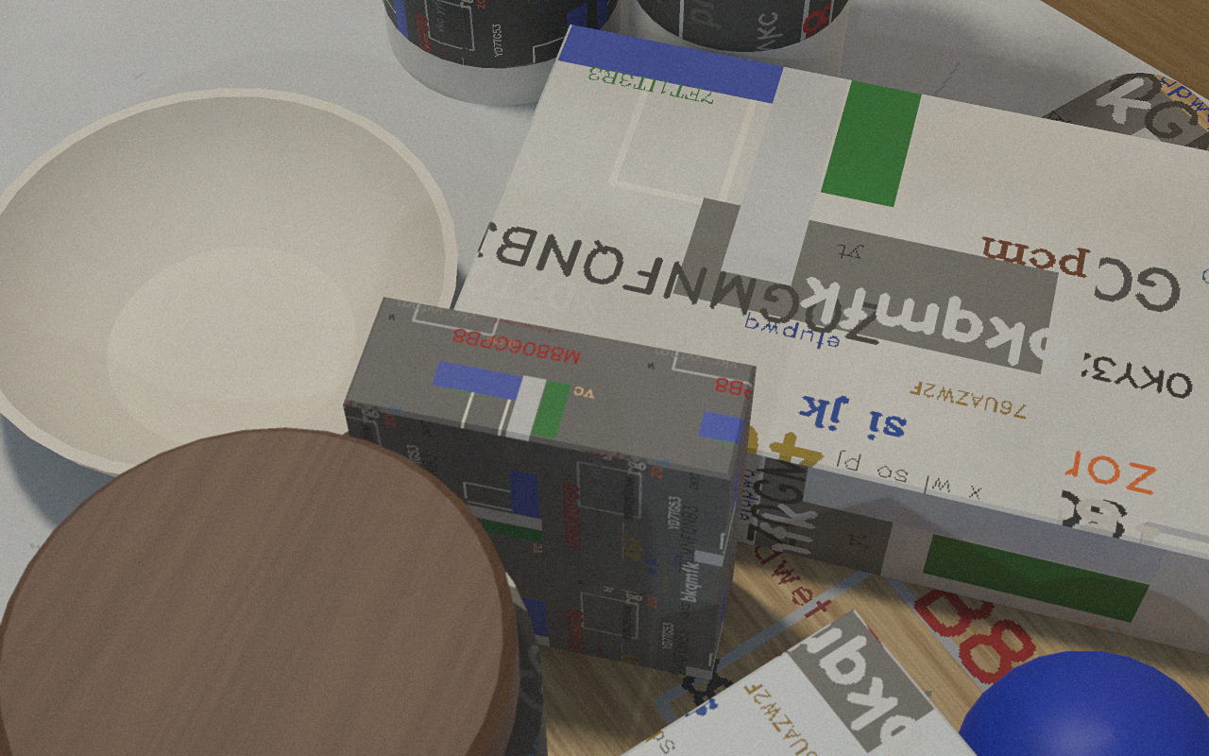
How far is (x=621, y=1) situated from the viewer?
1.790ft

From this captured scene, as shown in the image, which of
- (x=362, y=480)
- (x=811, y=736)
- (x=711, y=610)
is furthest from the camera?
(x=711, y=610)

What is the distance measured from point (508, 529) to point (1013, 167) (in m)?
0.162

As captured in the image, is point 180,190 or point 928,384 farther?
point 180,190

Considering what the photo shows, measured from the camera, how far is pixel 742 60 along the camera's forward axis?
474 mm

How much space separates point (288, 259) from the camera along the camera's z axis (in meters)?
0.486

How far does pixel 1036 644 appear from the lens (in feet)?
1.395

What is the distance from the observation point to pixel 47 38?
538mm

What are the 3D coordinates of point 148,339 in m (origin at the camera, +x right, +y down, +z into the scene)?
(-0.116, -0.010, 0.471)

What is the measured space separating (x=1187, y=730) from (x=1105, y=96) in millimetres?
225

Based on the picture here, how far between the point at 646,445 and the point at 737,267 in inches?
3.77

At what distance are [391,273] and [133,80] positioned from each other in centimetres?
11.4

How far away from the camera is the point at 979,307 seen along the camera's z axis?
429 millimetres

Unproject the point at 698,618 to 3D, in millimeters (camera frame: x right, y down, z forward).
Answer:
(20, 52, 396)

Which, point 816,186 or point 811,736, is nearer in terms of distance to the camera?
point 811,736

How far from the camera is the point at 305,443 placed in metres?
0.292

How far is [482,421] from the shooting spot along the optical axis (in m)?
0.355

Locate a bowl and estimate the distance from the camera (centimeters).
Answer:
(207, 270), 48.4 centimeters
